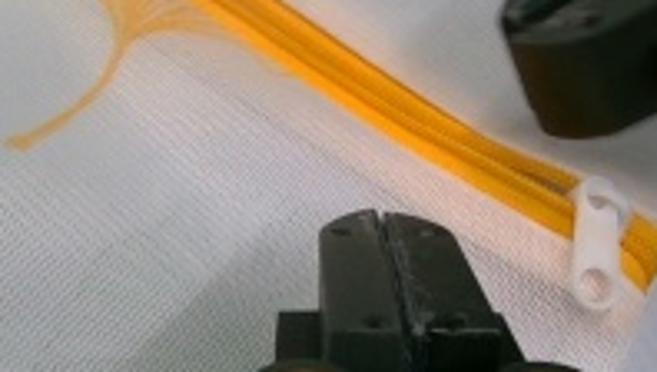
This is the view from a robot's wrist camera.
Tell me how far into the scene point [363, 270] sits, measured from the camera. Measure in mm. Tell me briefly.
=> The depth is 83 mm.
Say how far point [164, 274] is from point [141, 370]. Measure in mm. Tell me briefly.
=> Best guess: 15 mm.
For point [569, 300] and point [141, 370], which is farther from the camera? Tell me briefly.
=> Point [569, 300] is the more distant one.
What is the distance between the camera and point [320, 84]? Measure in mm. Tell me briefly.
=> About 133 mm from the camera.
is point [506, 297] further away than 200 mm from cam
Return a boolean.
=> False
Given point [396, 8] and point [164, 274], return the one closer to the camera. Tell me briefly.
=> Going with point [164, 274].
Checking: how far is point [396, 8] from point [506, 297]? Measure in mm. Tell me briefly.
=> I'd say 66 mm.
